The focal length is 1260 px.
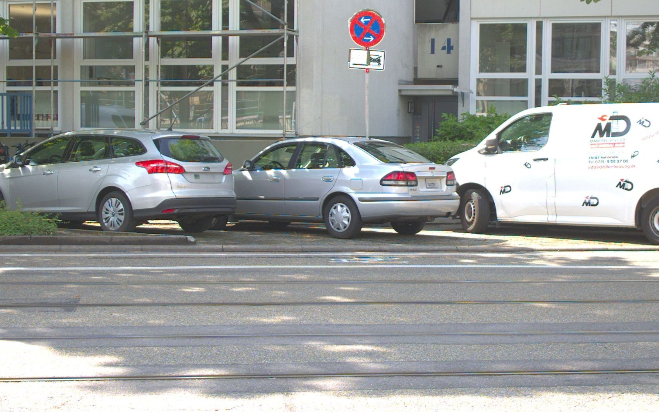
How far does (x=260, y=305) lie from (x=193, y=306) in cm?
57

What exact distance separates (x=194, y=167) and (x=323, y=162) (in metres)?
2.18

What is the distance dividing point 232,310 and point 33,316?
1.61 meters

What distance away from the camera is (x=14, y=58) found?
113ft

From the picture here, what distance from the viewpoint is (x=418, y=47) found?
32.4 meters

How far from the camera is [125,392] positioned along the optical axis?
23.7 ft

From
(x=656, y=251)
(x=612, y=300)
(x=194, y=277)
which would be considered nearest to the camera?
(x=612, y=300)

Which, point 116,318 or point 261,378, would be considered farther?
point 116,318

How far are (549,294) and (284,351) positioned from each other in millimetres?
3889

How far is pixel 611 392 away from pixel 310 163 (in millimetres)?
11223

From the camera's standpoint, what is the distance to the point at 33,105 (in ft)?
85.2

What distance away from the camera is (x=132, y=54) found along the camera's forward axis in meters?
29.4

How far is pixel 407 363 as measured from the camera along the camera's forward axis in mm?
8173

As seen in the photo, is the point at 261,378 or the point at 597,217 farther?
the point at 597,217

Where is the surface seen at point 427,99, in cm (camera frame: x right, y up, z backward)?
(255, 275, -3299)

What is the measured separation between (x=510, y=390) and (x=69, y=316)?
13.0 ft

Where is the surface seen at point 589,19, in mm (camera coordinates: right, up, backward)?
(6296, 4487, -30744)

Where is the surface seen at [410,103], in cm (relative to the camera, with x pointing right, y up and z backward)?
(205, 255, -3183)

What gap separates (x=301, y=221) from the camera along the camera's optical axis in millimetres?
18425

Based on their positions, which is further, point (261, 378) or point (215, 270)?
point (215, 270)

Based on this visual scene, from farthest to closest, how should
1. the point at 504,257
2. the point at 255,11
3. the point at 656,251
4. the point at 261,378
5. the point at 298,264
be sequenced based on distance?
the point at 255,11 > the point at 656,251 > the point at 504,257 > the point at 298,264 > the point at 261,378

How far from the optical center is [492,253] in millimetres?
16282

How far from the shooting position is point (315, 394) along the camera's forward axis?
721 centimetres
